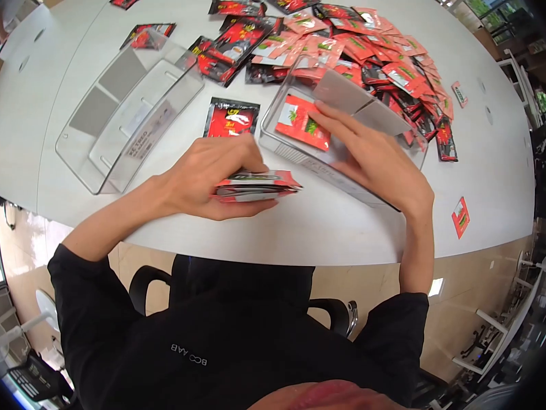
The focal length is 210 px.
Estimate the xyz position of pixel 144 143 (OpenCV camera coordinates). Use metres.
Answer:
(-0.160, -0.075, 0.217)

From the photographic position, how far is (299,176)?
0.916 feet

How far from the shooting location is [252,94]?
268mm

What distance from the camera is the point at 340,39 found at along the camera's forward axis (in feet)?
0.83

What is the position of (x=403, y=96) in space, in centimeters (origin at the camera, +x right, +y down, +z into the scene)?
(23.2, -18.3, 27.8)

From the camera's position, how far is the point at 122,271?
2.931 ft

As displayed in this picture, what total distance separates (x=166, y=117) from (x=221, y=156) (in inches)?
4.87

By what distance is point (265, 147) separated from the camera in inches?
10.69

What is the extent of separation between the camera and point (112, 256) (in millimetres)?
871

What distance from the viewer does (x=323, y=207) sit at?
28.7cm

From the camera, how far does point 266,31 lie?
24.5 centimetres

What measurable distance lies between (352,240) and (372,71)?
27.5 centimetres

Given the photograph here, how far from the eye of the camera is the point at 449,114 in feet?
1.02

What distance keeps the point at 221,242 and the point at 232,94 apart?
205 mm

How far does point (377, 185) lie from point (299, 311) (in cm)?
38.5

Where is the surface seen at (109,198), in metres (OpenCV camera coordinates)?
(-0.233, -0.004, 0.233)

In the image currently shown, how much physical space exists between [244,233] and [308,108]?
194mm
